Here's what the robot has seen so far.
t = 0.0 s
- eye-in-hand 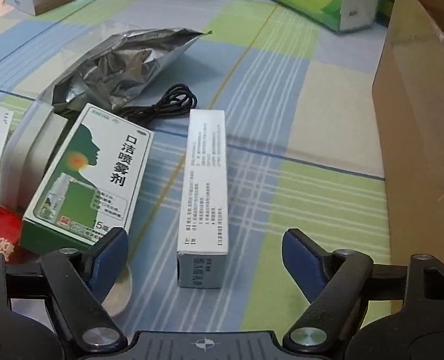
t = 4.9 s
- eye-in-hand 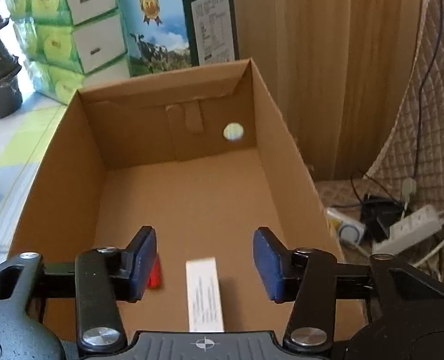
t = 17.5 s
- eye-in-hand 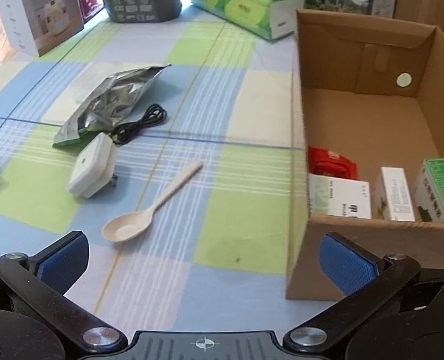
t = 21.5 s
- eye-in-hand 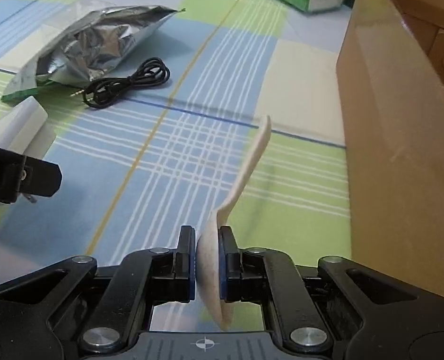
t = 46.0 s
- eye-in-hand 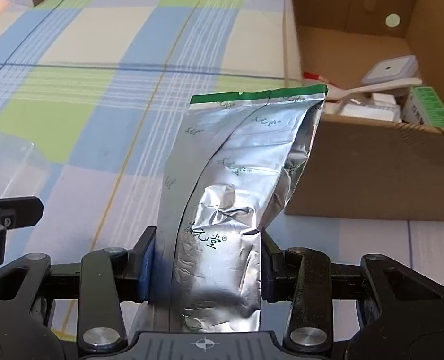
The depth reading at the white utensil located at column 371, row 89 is 36.7 cm.
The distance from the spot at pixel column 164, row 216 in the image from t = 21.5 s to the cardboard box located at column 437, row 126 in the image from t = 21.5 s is 17.4 cm.
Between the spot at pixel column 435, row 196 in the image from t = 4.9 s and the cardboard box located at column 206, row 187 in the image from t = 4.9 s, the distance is 52.0 cm.
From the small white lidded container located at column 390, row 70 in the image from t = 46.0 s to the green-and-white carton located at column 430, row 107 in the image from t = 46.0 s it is 7.9 cm.
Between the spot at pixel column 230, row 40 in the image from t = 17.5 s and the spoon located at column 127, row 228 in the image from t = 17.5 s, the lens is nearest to the spoon located at column 127, row 228 in the image from t = 17.5 s.
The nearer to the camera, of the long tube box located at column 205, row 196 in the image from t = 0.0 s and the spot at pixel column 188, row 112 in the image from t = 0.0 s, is the long tube box located at column 205, row 196 in the image from t = 0.0 s.
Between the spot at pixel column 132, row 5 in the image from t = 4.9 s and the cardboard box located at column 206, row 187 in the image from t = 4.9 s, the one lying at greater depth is the spot at pixel column 132, row 5 in the image from t = 4.9 s.
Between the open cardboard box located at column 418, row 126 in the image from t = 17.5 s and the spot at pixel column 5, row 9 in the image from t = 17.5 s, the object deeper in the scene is the spot at pixel column 5, row 9 in the image from t = 17.5 s.
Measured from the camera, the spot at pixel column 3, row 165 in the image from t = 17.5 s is 43.6 cm away.
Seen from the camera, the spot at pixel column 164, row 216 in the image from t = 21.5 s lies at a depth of 23.5 cm.
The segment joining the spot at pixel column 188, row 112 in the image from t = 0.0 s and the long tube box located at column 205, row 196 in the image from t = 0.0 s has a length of 12.7 cm.
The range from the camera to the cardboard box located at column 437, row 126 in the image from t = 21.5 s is 13.7 cm.
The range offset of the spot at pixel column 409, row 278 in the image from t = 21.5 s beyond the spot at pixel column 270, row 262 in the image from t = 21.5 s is 4.9 cm.
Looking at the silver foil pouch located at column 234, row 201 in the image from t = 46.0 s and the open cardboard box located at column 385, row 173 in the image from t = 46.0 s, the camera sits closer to the silver foil pouch.
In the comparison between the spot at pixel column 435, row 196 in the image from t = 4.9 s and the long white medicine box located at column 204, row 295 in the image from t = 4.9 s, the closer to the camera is the long white medicine box located at column 204, row 295 in the image from t = 4.9 s.
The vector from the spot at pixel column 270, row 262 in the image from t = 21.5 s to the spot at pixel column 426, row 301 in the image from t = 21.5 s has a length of 4.2 cm.
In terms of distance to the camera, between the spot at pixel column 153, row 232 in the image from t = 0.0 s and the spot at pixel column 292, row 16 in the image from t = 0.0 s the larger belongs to the spot at pixel column 292, row 16 in the image from t = 0.0 s.
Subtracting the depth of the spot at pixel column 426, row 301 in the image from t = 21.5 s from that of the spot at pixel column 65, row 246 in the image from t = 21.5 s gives 14.2 cm.
